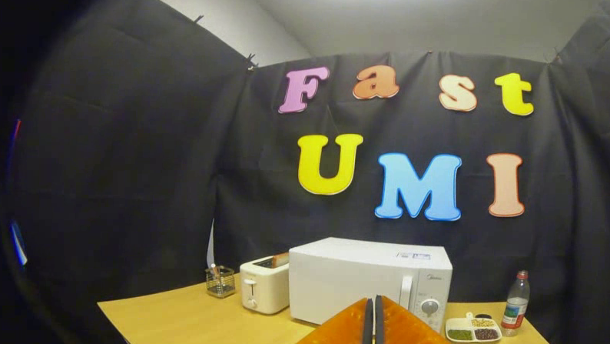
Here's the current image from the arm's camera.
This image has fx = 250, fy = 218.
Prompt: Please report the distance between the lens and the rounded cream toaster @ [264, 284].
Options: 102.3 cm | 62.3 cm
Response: 62.3 cm

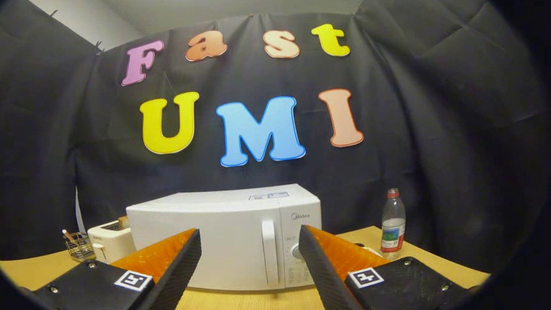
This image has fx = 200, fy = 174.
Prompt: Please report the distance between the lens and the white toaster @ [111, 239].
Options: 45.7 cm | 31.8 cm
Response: 31.8 cm

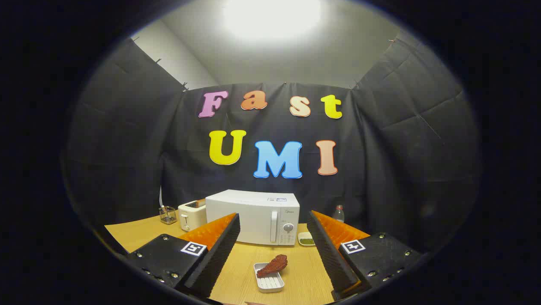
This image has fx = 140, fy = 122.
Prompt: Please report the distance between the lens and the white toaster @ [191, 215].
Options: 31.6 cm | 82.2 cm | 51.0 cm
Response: 51.0 cm

